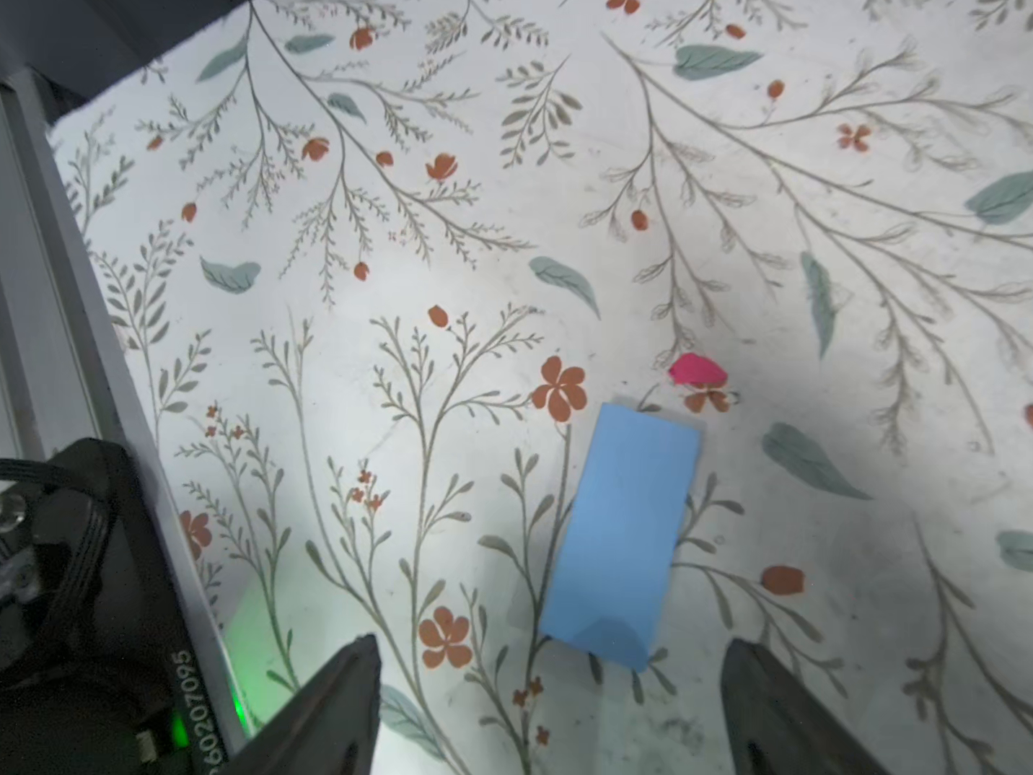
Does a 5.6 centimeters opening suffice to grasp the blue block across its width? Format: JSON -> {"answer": true}
